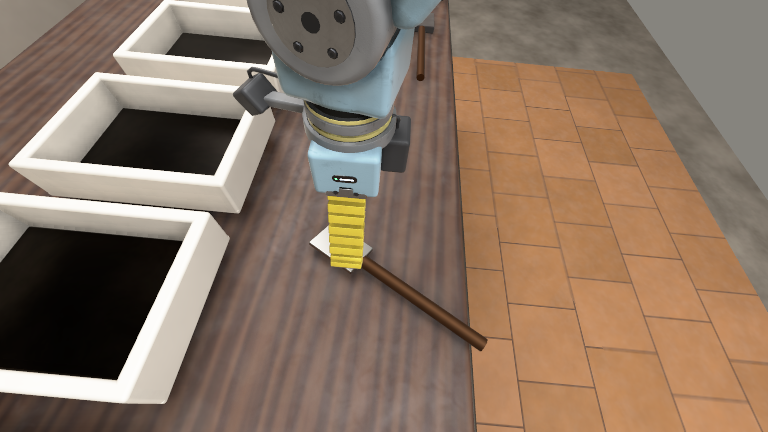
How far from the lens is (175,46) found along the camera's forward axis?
2.716ft

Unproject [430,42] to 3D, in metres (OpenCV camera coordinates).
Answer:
(0.150, -0.559, 0.995)

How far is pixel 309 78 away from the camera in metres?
0.165

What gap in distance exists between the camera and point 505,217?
1.583 metres

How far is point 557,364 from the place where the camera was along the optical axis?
122.7 cm

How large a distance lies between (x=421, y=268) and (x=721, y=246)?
1.908 meters

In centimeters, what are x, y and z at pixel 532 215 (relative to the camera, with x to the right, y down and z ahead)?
(76.9, -0.3, 159.8)

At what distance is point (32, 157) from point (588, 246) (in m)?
1.907

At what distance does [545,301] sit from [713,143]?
1.751m

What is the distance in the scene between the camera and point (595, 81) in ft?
7.392

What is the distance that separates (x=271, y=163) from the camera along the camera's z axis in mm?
696

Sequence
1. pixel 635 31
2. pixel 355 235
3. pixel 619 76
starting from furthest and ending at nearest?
pixel 635 31 > pixel 619 76 > pixel 355 235

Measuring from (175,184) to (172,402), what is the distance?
0.335m

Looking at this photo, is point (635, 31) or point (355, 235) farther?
point (635, 31)

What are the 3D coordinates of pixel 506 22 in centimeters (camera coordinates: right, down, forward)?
(105.3, -166.3, 265.3)

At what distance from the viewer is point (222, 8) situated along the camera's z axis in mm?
808

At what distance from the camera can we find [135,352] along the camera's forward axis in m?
0.376

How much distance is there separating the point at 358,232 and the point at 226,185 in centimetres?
36.1

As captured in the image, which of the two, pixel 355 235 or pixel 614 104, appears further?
pixel 614 104

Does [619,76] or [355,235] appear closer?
[355,235]

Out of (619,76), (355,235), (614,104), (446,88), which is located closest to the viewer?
(355,235)

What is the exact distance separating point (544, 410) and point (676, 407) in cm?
51.6

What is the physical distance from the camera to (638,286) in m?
1.422
